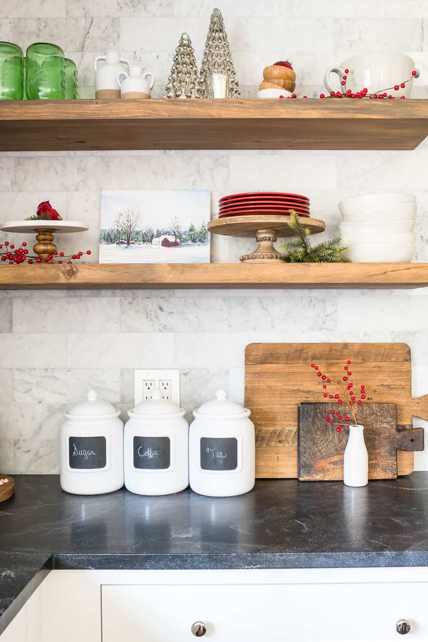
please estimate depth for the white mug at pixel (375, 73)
2073 mm

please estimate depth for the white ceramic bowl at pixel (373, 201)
2059 mm

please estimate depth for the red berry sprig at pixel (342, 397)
2237 mm

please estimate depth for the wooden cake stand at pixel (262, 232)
2106 mm

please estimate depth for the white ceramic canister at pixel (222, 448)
2040 mm

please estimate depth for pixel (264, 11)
2254 mm

